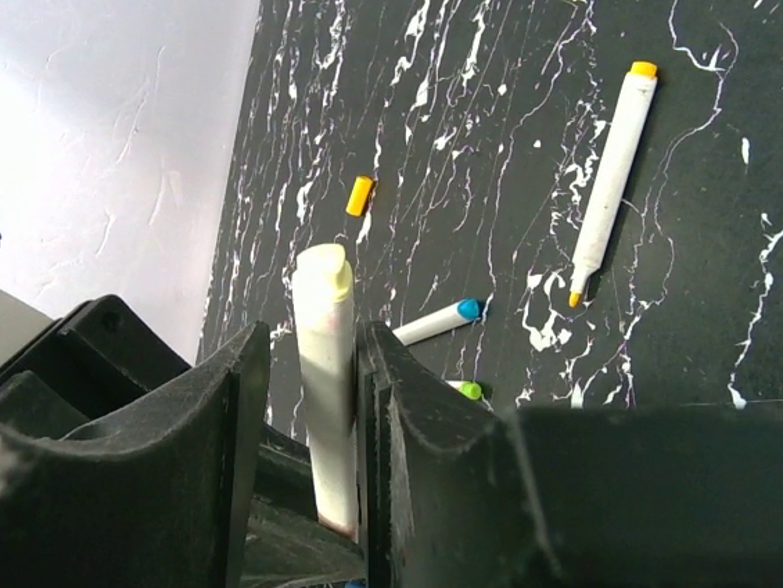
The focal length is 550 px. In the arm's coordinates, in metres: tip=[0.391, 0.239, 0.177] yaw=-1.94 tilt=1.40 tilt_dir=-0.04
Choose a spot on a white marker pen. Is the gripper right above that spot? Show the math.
White marker pen: pixel (639, 85)
Going straight down, the gripper lands at: (649, 367)
Offset right in the picture ≈ 0.027 m
Offset up in the picture ≈ 0.117 m
Picture right, in the arm's axes = (cos(yaw), sin(yaw)) = (cos(-1.94), sin(-1.94)) = (-0.361, -0.933)
Picture up, in the arm's axes = (-sin(yaw), cos(yaw)) = (0.933, -0.361)
Move = offset right × picture right + offset up × picture up = 0.027 × (-0.361, -0.933) + 0.117 × (0.933, -0.361) = (0.099, -0.067) m
Target = tip + move = (0.391, 0.239) + (0.099, -0.067) = (0.490, 0.172) m
Distance to move = √(0.099² + (-0.067)²) = 0.120 m
Lined up (within 0.02 m)? 0.120 ≥ 0.02, so no
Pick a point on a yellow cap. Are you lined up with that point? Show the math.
Yellow cap: pixel (362, 186)
Going straight down, the gripper lands at: (649, 367)
Offset right in the picture ≈ -0.193 m
Offset up in the picture ≈ 0.164 m
Picture right, in the arm's axes = (cos(yaw), sin(yaw)) = (cos(-1.94), sin(-1.94)) = (-0.361, -0.933)
Picture up, in the arm's axes = (-sin(yaw), cos(yaw)) = (0.933, -0.361)
Move = offset right × picture right + offset up × picture up = -0.193 × (-0.361, -0.933) + 0.164 × (0.933, -0.361) = (0.223, 0.121) m
Target = tip + move = (0.391, 0.239) + (0.223, 0.121) = (0.614, 0.360) m
Distance to move = √(0.223² + 0.121²) = 0.254 m
Lined up (within 0.02 m)? 0.254 ≥ 0.02, so no
